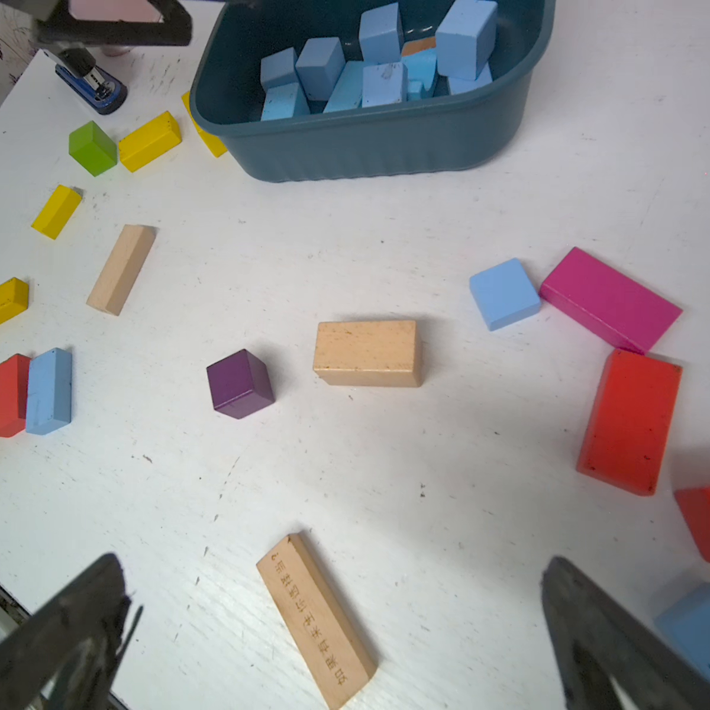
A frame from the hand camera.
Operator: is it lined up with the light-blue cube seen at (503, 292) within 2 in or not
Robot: no
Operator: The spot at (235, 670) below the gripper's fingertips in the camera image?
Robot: yes
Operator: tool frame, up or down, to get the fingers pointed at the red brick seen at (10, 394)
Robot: down
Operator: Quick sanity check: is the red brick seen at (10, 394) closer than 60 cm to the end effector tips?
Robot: yes
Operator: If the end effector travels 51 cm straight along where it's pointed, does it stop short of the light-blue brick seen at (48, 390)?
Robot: no
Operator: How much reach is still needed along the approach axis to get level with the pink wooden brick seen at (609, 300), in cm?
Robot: 13.9 cm
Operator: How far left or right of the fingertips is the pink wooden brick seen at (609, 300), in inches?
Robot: right 5.7 in
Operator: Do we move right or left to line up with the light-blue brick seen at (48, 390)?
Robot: left
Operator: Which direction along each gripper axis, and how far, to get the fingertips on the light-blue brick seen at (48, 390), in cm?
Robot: left 22.7 cm, down 7.7 cm and forward 20.4 cm
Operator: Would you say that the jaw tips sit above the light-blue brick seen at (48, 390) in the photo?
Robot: no
